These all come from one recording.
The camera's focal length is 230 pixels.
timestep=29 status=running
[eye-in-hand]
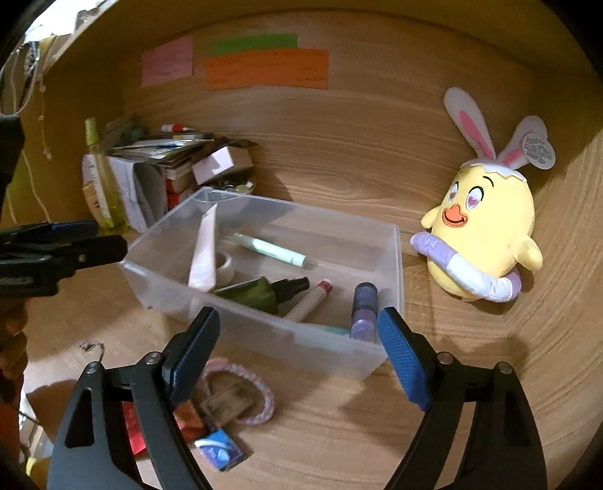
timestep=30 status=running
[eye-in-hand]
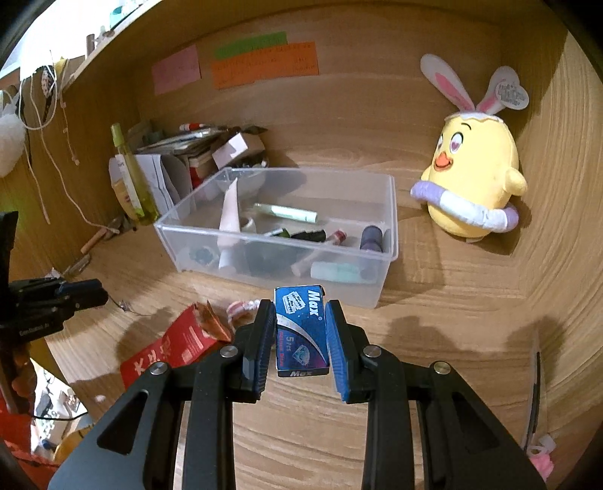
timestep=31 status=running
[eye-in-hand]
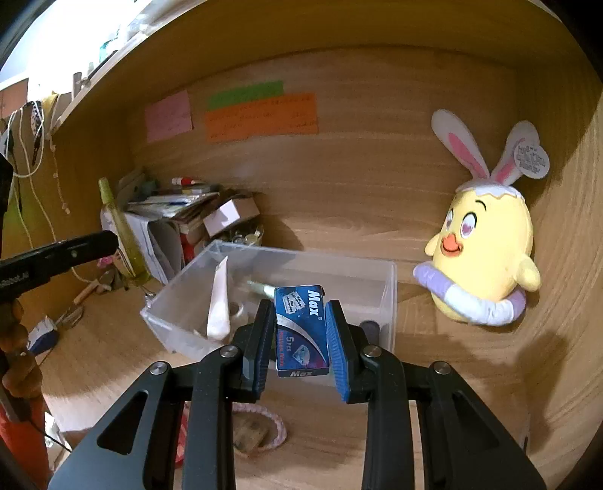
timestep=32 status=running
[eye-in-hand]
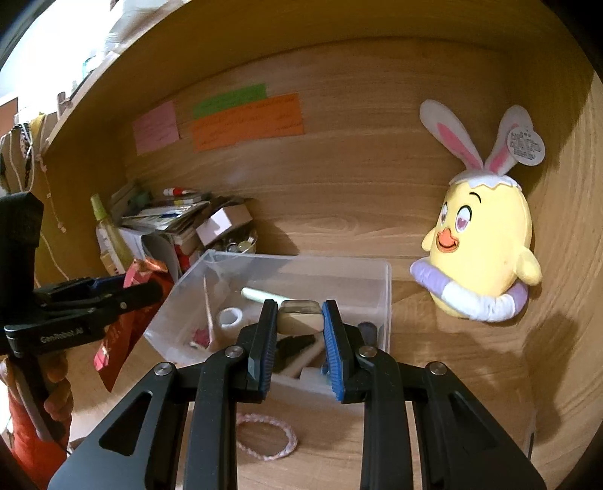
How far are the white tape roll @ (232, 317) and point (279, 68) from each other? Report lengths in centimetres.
about 36 cm
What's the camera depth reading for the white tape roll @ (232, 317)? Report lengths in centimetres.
about 29 cm
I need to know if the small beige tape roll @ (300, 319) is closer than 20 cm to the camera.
yes
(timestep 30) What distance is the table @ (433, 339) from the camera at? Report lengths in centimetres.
about 18 cm
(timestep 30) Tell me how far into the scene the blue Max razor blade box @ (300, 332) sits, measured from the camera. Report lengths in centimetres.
about 11 cm
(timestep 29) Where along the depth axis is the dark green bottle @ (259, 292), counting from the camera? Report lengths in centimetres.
about 20 cm
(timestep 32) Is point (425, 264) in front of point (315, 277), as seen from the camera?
yes
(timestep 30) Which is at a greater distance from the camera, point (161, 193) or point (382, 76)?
point (161, 193)
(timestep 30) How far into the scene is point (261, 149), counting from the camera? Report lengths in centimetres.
about 41 cm
